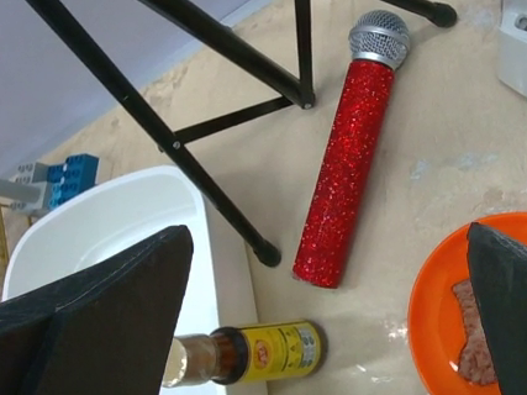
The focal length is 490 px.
Operator: Moving a pointer leftward across the image, is the bottle seen at (x=284, y=349) reached after the red glitter microphone seen at (x=379, y=35)?
(A) yes
(B) no
Robot: A
Operator: If the column index for the red glitter microphone seen at (x=379, y=35) were accidentally copied from the bottle seen at (x=284, y=349), would it be too large or too small, with columns numbered left to right?
(A) too small
(B) too large
Robot: A
